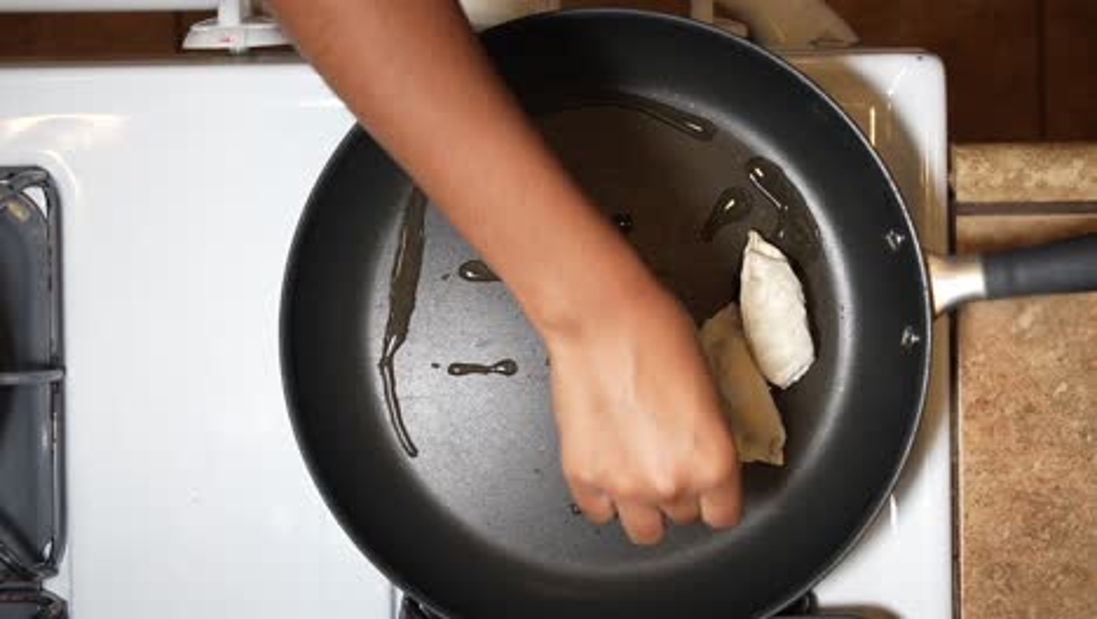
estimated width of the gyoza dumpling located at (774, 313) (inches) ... 1.2
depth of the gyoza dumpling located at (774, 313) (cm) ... 102.1
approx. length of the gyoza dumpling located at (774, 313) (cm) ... 7.8
